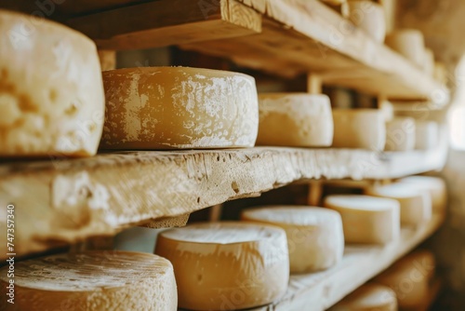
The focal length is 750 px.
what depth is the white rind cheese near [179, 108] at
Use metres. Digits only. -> 1.21
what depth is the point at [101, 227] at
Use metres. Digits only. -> 0.98
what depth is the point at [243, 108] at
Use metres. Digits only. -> 1.30
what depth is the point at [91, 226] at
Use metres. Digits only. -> 0.97
